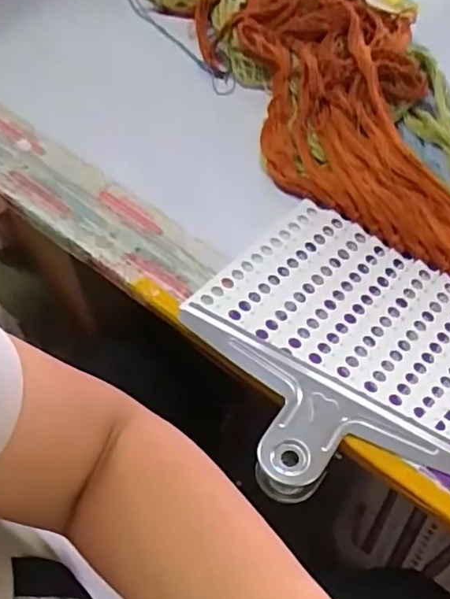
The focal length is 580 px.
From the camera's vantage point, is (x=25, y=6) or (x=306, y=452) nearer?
(x=306, y=452)

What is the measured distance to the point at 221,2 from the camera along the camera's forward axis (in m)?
0.766

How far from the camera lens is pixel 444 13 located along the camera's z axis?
874 millimetres

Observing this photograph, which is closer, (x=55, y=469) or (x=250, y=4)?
(x=55, y=469)

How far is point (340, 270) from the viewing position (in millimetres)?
561

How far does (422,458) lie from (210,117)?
1.619 ft

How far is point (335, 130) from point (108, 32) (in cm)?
33.2

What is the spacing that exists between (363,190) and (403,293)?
110mm

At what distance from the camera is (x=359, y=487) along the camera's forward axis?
0.894 meters

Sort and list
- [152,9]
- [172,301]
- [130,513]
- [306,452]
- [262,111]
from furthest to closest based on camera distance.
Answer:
[152,9]
[262,111]
[172,301]
[306,452]
[130,513]

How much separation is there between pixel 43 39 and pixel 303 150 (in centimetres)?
41.6

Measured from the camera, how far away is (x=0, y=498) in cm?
30.4

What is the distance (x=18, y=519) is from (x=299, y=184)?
1.385ft

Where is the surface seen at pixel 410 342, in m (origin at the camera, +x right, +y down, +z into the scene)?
(0.165, 0.042, 0.515)

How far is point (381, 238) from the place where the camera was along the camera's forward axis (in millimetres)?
575

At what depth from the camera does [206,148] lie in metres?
0.805

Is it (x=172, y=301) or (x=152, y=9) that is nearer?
(x=172, y=301)

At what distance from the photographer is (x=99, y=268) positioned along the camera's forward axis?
0.575m

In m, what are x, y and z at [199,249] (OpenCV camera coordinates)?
(-0.022, -0.039, 0.577)

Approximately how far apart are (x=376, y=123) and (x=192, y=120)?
0.244 metres

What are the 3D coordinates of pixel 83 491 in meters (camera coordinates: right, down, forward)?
(-0.077, 0.105, 0.304)

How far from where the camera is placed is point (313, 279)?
55.4 cm

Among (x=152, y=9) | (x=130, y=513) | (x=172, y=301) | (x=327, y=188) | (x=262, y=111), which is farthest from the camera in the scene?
(x=152, y=9)
